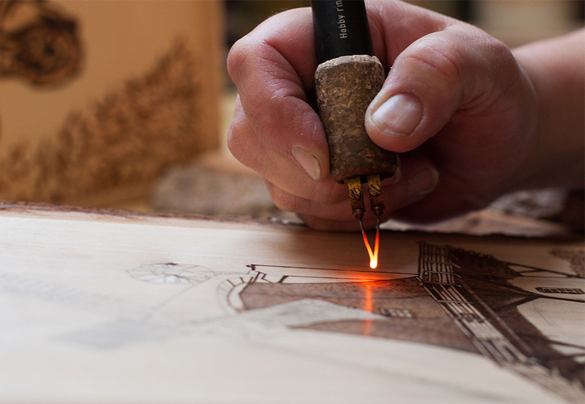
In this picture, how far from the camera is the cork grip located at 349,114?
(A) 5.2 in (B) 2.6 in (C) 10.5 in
C
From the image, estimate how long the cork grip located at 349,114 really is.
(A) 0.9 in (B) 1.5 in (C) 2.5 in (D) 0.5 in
B
